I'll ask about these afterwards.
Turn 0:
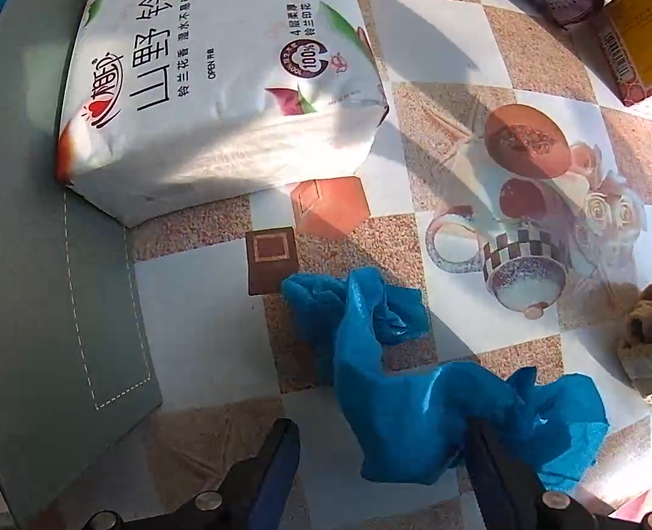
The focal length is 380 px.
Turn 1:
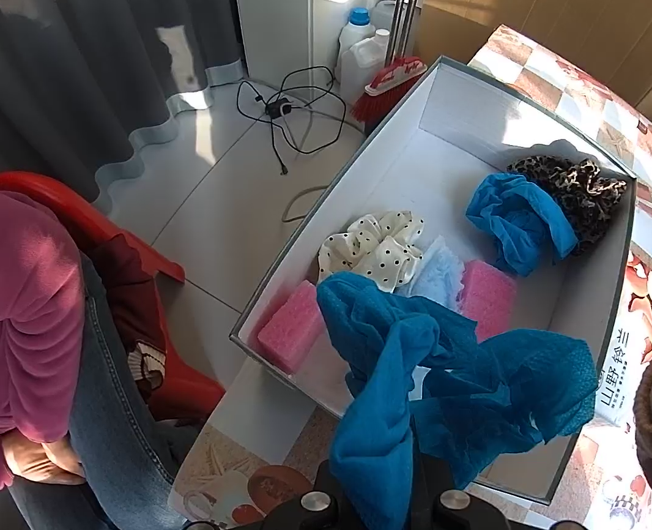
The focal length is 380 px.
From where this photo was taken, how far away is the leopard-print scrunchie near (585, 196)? It's 25.7 centimetres away.
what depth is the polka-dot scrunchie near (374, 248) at 26.5 centimetres or so.
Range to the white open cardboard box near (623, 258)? Its depth is about 21.1 centimetres.
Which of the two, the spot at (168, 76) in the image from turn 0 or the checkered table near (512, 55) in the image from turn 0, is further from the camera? The checkered table near (512, 55) in the image from turn 0 is farther.
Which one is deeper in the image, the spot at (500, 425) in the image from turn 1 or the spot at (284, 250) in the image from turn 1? I think the spot at (284, 250) in the image from turn 1.
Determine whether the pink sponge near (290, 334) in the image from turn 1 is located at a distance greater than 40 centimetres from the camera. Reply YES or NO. NO
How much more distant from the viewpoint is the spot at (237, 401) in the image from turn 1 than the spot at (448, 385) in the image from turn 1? The spot at (237, 401) in the image from turn 1 sits 13.8 centimetres further back.
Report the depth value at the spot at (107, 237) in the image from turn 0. Maybe 11.6 centimetres.
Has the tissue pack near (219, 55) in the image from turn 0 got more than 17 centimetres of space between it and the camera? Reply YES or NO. NO
